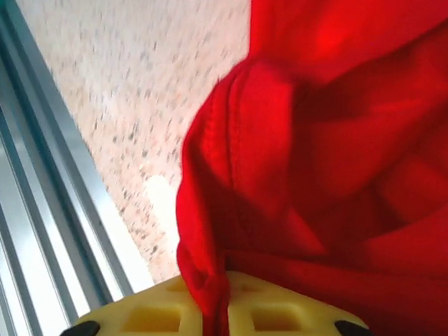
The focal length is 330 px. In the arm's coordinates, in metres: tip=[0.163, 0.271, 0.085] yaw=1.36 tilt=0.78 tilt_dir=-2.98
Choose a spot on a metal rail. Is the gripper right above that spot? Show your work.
Metal rail: at (17, 179)
Going straight down, the gripper lands at: (267, 271)
Offset right in the picture ≈ -0.184 m
Offset up in the picture ≈ 0.063 m
Picture right, in the arm's axes = (cos(yaw), sin(yaw)) = (cos(1.36), sin(1.36)) = (0.209, 0.978)
Picture up, in the arm's axes = (-sin(yaw), cos(yaw)) = (-0.978, 0.209)
Move = offset right · picture right + offset up · picture up = -0.184 · (0.209, 0.978) + 0.063 · (-0.978, 0.209) = (-0.100, -0.167) m
Target = tip + move = (0.163, 0.271) + (-0.100, -0.167) = (0.063, 0.104) m
Distance to move = √((-0.100)² + (-0.167)²) = 0.195 m
Lined up (within 0.02 m)? 0.195 ≥ 0.02, so no
